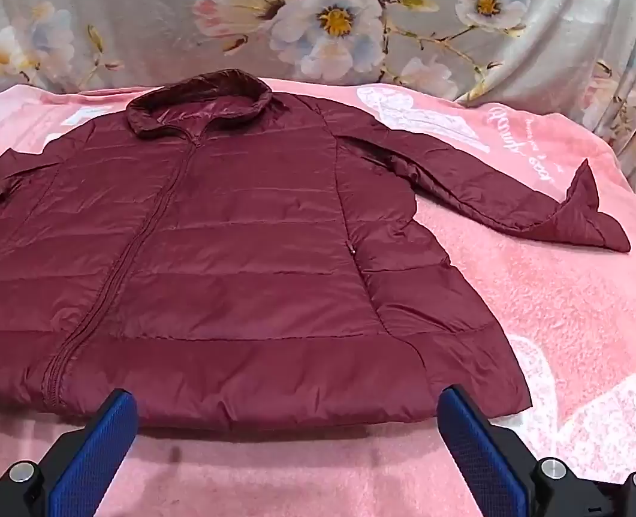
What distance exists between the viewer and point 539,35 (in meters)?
0.555

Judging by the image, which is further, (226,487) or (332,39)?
(332,39)

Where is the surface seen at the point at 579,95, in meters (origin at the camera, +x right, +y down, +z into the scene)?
(0.598, -0.379, 0.627)

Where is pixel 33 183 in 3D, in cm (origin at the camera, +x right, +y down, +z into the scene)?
(-37.1, -10.9, 37.9)

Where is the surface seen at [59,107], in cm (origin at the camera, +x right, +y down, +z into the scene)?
(-53.1, -33.4, 59.4)

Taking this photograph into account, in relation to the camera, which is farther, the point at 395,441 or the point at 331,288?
the point at 331,288

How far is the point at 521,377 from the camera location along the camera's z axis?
19.6 cm

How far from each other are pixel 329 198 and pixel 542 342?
228 mm

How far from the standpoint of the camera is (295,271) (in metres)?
0.258

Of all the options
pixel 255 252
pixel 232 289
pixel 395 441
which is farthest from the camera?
pixel 255 252

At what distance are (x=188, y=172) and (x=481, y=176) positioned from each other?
1.168ft

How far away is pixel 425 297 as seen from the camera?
0.241m

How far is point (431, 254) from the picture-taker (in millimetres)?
284

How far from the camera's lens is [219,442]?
6.85 inches

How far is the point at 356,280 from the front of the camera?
0.855ft

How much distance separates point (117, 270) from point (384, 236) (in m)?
0.208

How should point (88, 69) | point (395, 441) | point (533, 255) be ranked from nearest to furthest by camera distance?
point (395, 441)
point (533, 255)
point (88, 69)

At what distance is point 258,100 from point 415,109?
316mm

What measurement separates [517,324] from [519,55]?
641 millimetres

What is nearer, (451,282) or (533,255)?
(451,282)

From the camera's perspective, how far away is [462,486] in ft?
0.530

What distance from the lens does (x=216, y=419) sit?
15.3 cm

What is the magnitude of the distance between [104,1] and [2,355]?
0.671 metres
